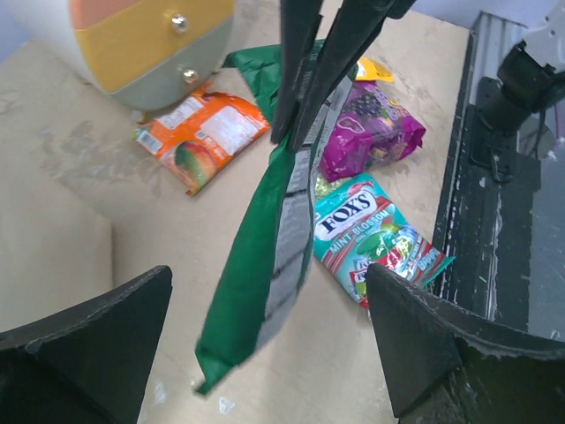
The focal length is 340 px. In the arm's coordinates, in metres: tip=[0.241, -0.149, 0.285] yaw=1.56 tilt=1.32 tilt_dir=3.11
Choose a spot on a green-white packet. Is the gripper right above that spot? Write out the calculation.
Green-white packet: pixel (261, 280)
Where the gripper would land: (266, 307)
Offset right in the picture ≈ -0.003 m
Offset up in the picture ≈ 0.011 m
Picture right, in the arm's axes = (cos(yaw), sin(yaw)) = (cos(1.56), sin(1.56)) = (0.011, 1.000)
Picture up, in the arm's axes = (-sin(yaw), cos(yaw)) = (-1.000, 0.011)
Move = offset right × picture right + offset up × picture up = -0.003 × (0.011, 1.000) + 0.011 × (-1.000, 0.011) = (-0.011, -0.003) m
Target = tip + move = (0.241, -0.149) + (-0.011, -0.003) = (0.230, -0.152) m
Distance to move = √((-0.011)² + (-0.003)²) = 0.011 m
Lined up (within 0.02 m)? 0.011 < 0.02, so yes
